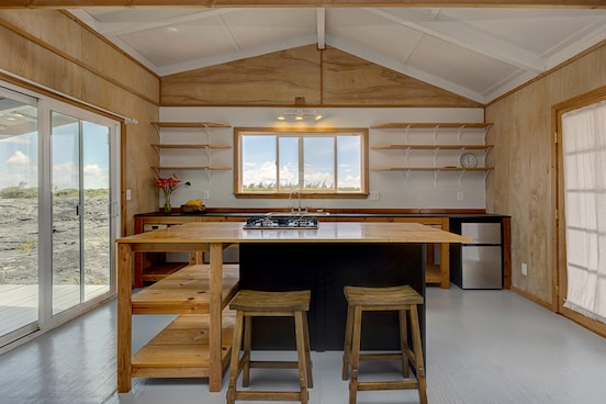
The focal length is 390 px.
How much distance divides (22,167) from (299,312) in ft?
8.41

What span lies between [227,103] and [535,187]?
12.9 feet

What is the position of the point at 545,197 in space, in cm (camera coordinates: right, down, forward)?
(245, -5, 408)

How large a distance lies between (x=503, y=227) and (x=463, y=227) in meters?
0.48

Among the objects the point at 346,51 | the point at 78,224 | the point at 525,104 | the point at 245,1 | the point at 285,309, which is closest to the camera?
the point at 285,309

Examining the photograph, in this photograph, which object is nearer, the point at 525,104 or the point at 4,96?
the point at 4,96

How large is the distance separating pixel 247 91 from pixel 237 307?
4.07m

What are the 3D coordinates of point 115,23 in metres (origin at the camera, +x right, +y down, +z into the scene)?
(-1.91, -1.82, 3.94)

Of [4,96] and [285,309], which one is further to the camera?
[4,96]

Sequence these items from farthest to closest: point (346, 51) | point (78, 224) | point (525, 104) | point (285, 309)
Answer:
point (346, 51)
point (525, 104)
point (78, 224)
point (285, 309)

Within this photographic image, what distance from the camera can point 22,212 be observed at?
10.0 ft

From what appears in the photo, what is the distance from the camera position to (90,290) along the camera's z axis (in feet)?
13.0

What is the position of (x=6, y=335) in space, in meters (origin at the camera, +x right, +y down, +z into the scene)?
(-2.24, 1.01, 2.88)

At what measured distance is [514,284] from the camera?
4.75 m

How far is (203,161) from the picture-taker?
5.55 m

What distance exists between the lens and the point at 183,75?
18.0ft

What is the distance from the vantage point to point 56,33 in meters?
3.29

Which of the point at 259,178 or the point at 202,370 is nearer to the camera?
the point at 202,370

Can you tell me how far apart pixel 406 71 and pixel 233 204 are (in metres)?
3.06

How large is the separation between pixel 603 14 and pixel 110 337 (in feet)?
15.3

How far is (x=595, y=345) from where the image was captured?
121 inches

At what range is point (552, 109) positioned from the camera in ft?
12.9

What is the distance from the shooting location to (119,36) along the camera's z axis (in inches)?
167
